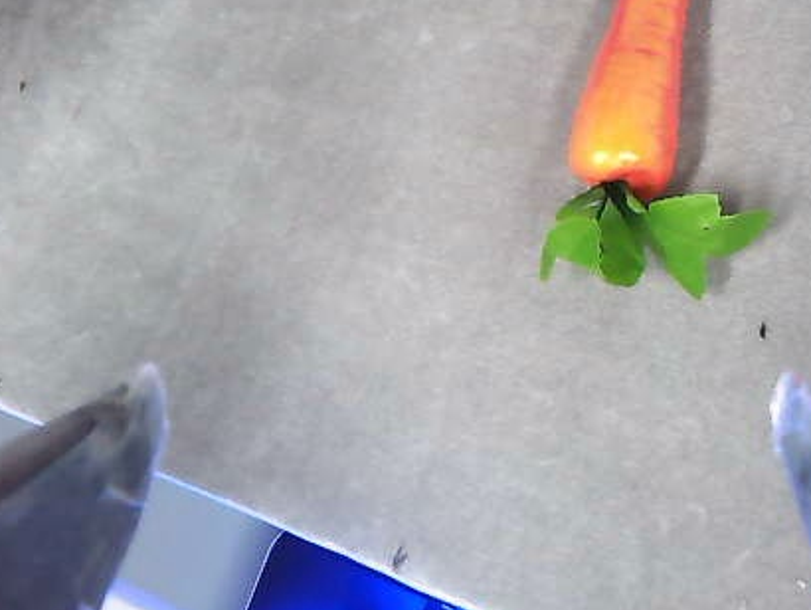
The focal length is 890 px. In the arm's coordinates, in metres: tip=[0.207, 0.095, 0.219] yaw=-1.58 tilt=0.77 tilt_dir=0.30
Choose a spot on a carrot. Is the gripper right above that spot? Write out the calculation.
Carrot: pixel (639, 52)
Where the gripper would land: (633, 495)
Offset right in the image ≈ 0.015 m
Offset up in the image ≈ 0.159 m
Image right, in the arm's axes = (cos(yaw), sin(yaw)) = (cos(-1.58), sin(-1.58)) = (-0.009, -1.000)
Image up, in the arm's axes = (-sin(yaw), cos(yaw)) = (1.000, -0.009)
Move = offset right · image right + offset up · image up = 0.015 · (-0.009, -1.000) + 0.159 · (1.000, -0.009) = (0.159, -0.016) m
New position = tip + move = (0.207, 0.095) + (0.159, -0.016) = (0.366, 0.079) m
Length of the move = √(0.159² + (-0.016)²) = 0.160 m
Lined up (within 0.02 m)? 0.160 ≥ 0.02, so no
